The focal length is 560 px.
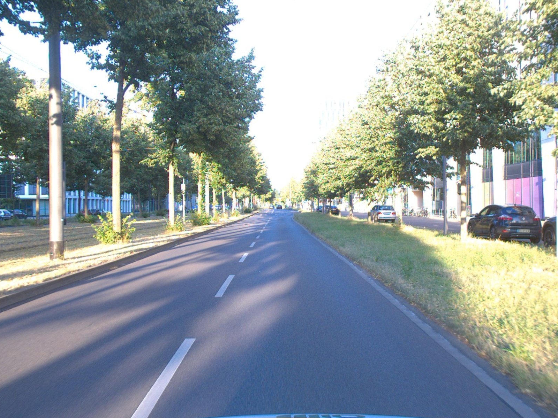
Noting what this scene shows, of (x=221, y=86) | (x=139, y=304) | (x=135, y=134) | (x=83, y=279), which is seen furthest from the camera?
(x=135, y=134)

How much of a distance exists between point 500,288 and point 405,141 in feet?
67.9

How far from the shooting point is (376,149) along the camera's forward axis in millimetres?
30299

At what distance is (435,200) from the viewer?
69.7 meters

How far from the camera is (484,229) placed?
890 inches

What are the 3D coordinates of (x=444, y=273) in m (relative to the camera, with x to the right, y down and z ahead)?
(3.34, 1.24, 11.30)

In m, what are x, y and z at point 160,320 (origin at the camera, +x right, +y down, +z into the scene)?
(-1.58, 1.42, 7.59)

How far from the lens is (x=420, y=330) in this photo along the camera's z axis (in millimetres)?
6967

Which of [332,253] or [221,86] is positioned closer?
[332,253]

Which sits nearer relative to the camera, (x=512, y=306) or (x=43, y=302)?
(x=512, y=306)

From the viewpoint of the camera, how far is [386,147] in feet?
96.9

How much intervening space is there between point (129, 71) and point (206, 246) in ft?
23.7

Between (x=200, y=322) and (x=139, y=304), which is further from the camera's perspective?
(x=139, y=304)

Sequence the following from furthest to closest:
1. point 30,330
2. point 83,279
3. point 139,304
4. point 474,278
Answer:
point 83,279
point 474,278
point 139,304
point 30,330

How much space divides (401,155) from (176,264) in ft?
63.1

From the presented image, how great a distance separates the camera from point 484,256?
13.1 m

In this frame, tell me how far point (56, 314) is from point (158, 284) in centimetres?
309

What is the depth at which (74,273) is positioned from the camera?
1117cm

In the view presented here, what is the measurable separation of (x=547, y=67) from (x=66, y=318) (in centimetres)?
942

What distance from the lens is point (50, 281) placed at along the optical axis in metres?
10.0

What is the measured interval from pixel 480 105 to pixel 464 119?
66cm

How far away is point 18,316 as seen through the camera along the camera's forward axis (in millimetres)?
7833

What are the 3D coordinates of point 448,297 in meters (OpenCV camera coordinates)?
(2.59, 1.29, 8.56)
